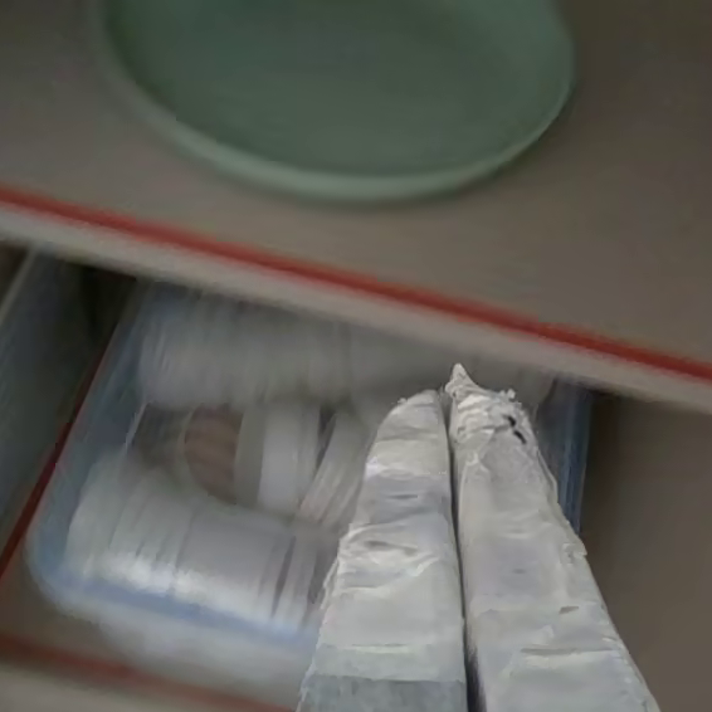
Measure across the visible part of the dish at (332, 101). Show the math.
Physical size ≈ 18.1 cm
Endpoints: (128, 101), (566, 101)
Size in pixels = 566 - 128 = 438 px
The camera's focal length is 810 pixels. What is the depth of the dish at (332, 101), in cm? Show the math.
Distance from the camera = focal length · physical size / size in pixels = 810 · 18.1 / 438 = 33.5 cm
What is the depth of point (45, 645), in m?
0.61
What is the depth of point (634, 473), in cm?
45.2
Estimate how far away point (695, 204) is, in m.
0.35
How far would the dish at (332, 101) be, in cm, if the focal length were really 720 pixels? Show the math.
Distance from the camera = focal length · physical size / size in pixels = 720 · 18.1 / 438 = 29.8 cm
